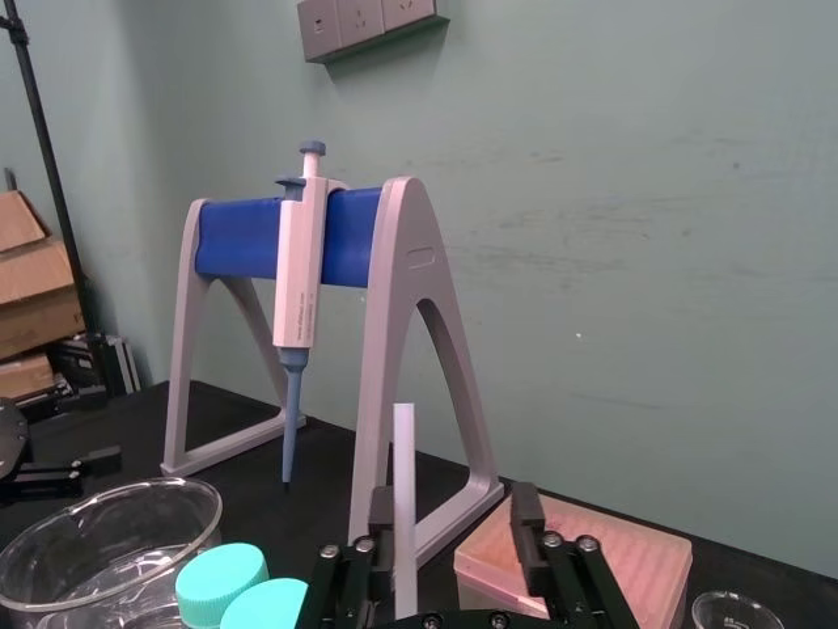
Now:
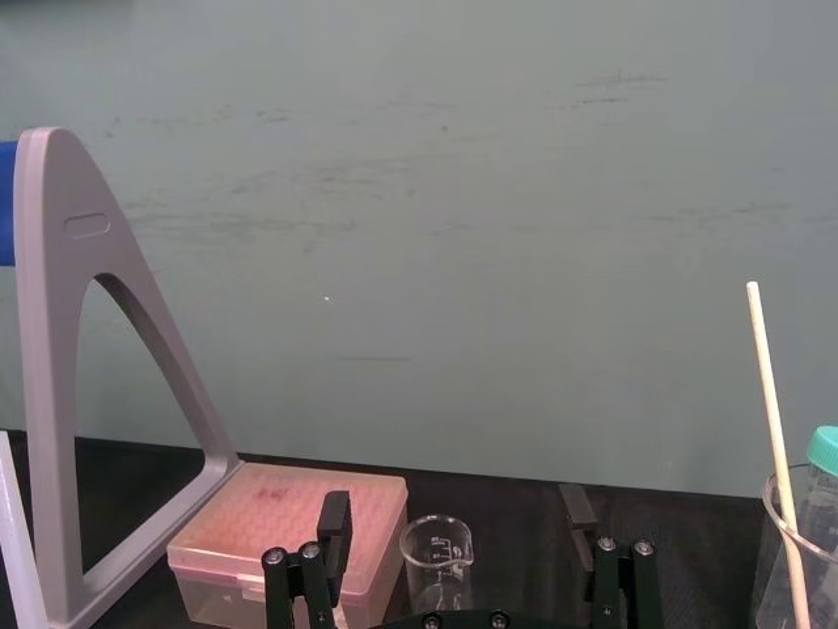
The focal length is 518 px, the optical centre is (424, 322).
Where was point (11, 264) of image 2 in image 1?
[363, 286]
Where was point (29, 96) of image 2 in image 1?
[345, 146]
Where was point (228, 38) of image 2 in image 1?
[514, 87]
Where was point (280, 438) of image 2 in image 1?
[512, 466]
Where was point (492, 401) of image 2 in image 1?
[761, 472]
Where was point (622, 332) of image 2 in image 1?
out of view
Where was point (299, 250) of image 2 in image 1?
[556, 286]
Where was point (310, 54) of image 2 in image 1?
[593, 97]
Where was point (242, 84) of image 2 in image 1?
[522, 128]
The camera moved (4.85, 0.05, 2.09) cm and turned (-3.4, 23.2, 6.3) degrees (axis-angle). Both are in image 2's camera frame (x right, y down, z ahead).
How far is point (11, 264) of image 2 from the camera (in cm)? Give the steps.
In image 1: (363, 286)
Lens distortion: small
Corrected for the turn = (363, 286) rotated by (3.4, -23.2, -6.3) degrees = (119, 268)
Shift in x = 119 - 11 = 108 px
Pixels from centre = 119 - 424 = -305 px
Depth = (focal length × move right - pixels from centre × move ahead) / shift = (518 × 4.85 - (-305) × 2.09) / 108 = (2512.3 - (-637.45)) / 108 = 3149.75 / 108 = 29.2 cm
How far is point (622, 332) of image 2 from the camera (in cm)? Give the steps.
In image 1: out of view, so can't triangulate
Depth ≈ 61.7 cm
